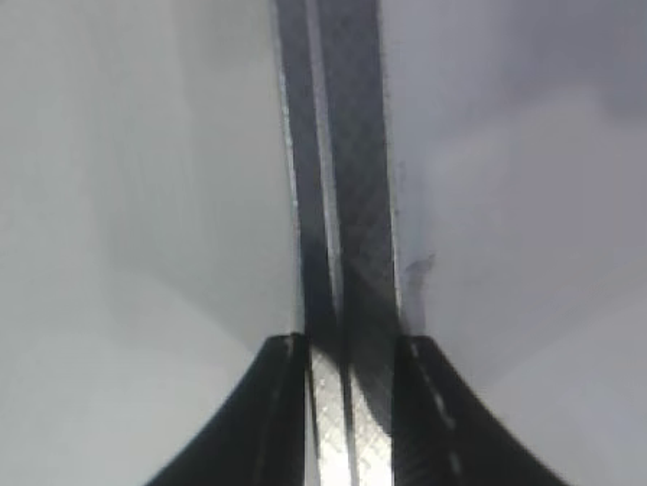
Using depth, how far is the silver frame rail located at <329, 167> from point <10, 347>? Report lengths in centimetres.
6.5cm
what depth is point <70, 250> at
Report lengths in centimetres.
12.6cm
i need the depth for point <123, 99>
Report lengths in centimetres.
12.0cm
how far point <70, 250> from point <123, 99>
Report lengths in centimetres.
2.8cm
